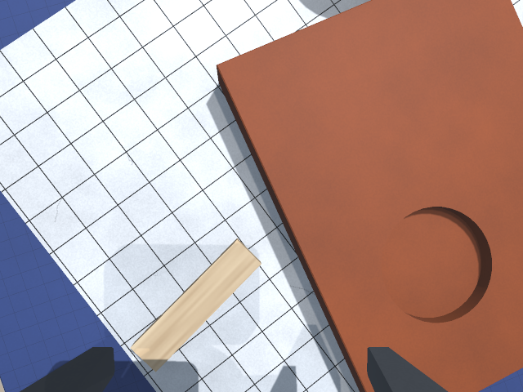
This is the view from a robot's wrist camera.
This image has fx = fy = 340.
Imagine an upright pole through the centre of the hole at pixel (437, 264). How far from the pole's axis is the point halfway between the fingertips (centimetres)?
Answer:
9
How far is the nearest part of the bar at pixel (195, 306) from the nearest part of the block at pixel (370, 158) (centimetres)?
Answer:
2
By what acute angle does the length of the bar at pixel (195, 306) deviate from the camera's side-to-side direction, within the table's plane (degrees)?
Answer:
45
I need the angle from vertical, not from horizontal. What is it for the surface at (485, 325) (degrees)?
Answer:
90
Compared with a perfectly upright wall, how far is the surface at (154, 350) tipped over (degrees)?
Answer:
90
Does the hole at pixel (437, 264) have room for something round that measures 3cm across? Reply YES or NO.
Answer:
YES.
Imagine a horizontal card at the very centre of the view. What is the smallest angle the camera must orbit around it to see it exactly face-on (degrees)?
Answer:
5
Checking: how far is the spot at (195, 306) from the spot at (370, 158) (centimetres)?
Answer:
10
